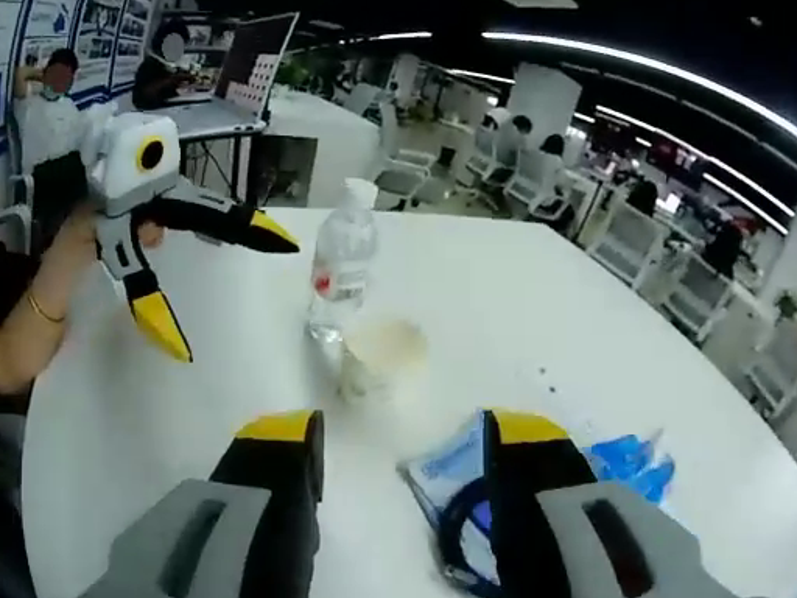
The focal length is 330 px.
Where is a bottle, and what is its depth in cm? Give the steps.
Position in the image: (347, 235)
Edges: (315, 256), (369, 265)
Span in pixels = √((369 − 315)² + (265 − 256)²) = 55 px
Real span ≈ 5.2 cm
Depth = focal length × real span / span in pixels = 330 × 5.2 / 55 = 31.2 cm
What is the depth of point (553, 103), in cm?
440.4
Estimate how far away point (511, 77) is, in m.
4.62
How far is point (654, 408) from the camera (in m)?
0.37
